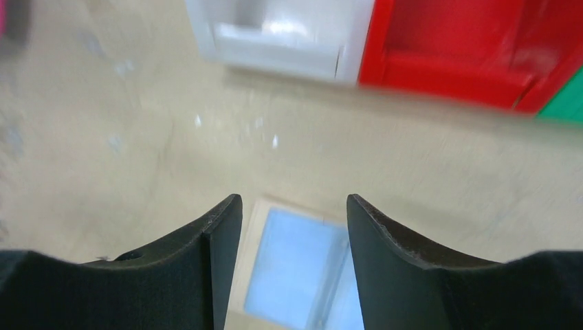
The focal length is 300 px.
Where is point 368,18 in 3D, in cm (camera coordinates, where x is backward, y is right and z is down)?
(-17.1, 4.1, -8.7)

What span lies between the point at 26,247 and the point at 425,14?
16.64 inches

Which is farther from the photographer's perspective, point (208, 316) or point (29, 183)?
point (29, 183)

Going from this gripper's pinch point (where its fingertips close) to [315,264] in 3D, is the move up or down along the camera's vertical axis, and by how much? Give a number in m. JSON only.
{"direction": "down", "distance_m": 0.064}

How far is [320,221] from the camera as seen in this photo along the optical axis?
25.1 cm

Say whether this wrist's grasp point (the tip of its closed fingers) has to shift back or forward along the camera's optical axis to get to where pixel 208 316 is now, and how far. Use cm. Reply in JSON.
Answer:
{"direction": "back", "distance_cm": 5.7}

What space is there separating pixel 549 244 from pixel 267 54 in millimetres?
257

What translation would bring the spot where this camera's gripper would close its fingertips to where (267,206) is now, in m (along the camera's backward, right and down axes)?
(-0.107, -0.024, 0.016)

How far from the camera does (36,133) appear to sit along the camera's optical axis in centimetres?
28.5

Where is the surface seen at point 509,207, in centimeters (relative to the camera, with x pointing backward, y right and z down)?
(-23.0, 16.5, 2.9)

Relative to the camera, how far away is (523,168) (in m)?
0.228

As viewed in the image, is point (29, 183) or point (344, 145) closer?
point (344, 145)

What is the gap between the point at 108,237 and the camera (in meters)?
0.279

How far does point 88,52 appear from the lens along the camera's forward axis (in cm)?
27.4

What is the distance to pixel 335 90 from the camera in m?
0.245

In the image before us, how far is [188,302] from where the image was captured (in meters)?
0.076

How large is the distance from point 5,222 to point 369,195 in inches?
13.97

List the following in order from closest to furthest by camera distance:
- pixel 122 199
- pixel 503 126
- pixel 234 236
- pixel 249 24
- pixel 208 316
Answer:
pixel 208 316 → pixel 234 236 → pixel 503 126 → pixel 249 24 → pixel 122 199

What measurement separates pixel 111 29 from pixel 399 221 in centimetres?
30.6

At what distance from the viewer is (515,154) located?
0.228 m

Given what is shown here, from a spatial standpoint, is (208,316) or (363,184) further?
(363,184)

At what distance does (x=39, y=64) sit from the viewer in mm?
281

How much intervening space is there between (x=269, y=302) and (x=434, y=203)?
162 millimetres

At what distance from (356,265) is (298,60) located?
143 mm

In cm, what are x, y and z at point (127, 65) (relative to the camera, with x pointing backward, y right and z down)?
(-26.9, -15.4, -9.5)

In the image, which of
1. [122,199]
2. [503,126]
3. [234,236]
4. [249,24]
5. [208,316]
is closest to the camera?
[208,316]

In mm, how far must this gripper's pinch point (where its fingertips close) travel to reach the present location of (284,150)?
108
